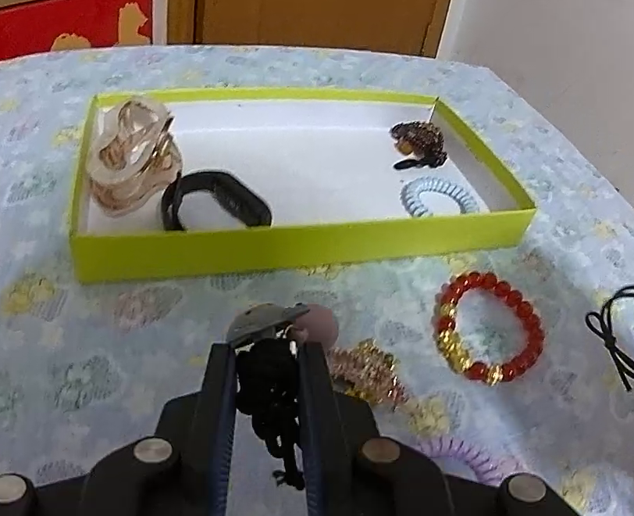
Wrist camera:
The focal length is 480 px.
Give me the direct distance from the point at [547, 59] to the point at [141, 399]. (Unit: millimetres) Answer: 1454 mm
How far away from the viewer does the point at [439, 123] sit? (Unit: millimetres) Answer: 385 mm
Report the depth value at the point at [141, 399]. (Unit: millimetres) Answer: 189 mm
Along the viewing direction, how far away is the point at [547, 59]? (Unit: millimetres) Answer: 1236 mm
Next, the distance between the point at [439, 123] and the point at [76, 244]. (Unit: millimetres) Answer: 300 mm
